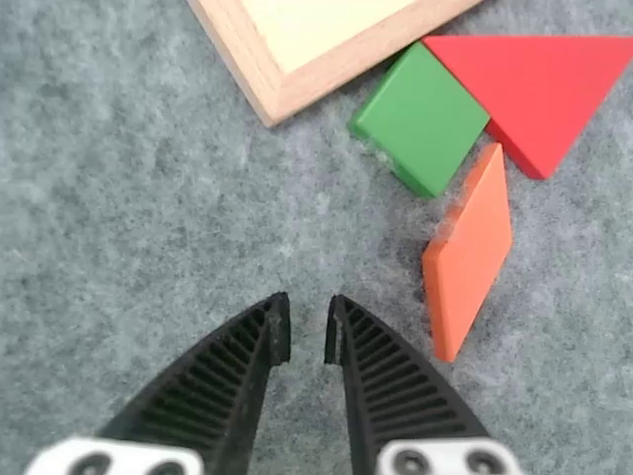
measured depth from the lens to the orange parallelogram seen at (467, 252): 14.0 centimeters
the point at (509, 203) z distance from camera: 15.4 centimeters
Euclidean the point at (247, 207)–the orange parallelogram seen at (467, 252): 6.9 centimeters
